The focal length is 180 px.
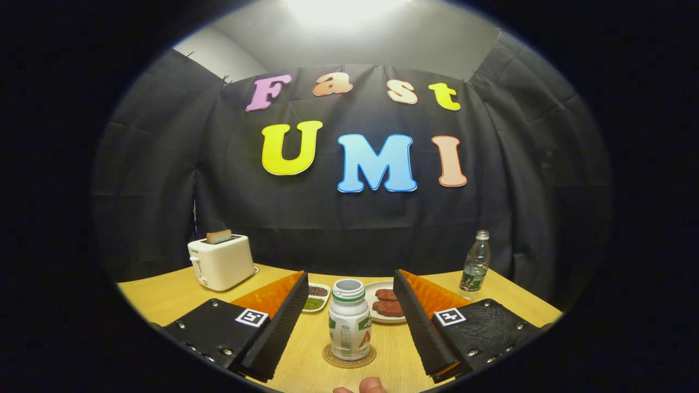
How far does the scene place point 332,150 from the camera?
0.784m

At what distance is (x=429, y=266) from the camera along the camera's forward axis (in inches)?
29.26

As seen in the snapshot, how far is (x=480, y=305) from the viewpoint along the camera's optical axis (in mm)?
62

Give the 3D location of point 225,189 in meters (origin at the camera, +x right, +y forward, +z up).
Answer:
(-0.707, 0.798, 0.088)

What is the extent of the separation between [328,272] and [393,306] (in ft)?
1.482

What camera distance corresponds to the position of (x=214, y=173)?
0.802m

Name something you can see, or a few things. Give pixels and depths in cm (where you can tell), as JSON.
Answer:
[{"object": "toaster", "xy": [220, 262], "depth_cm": 38.6}, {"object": "table", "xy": [164, 297]}, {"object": "water bottle", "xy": [476, 265]}, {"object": "coaster", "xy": [350, 364]}]

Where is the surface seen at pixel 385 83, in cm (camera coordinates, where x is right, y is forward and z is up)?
(17.9, 80.5, 80.5)

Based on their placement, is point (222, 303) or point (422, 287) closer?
point (222, 303)

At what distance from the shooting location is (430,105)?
79.5 cm

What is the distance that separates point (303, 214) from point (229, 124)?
855 mm

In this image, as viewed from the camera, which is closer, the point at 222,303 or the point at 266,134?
the point at 222,303

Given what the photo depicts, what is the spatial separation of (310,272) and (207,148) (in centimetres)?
108.3

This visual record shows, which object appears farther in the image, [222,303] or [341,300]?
[341,300]

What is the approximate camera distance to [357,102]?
0.796 meters

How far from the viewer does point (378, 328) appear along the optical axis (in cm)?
28.1

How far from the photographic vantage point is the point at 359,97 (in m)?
0.799

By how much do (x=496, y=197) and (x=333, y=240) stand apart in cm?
83.8
